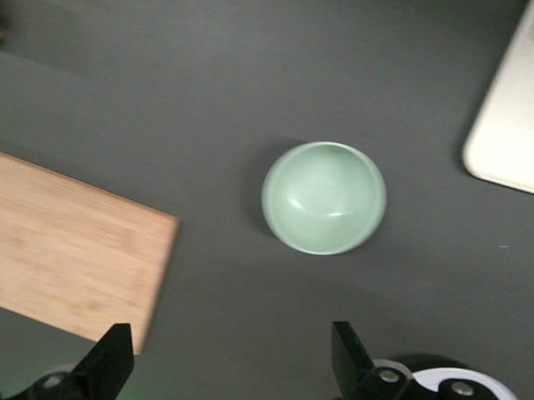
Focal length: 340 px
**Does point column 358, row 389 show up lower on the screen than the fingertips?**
Yes

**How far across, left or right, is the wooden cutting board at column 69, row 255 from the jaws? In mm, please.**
Left 260 millimetres

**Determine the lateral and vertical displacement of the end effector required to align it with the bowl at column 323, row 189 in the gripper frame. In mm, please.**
Right 99 millimetres; up 70 millimetres

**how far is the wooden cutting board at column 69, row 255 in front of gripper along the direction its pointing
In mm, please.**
328 millimetres

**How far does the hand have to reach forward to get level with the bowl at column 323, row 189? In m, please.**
0.283 metres

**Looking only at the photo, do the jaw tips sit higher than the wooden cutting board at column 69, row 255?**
No

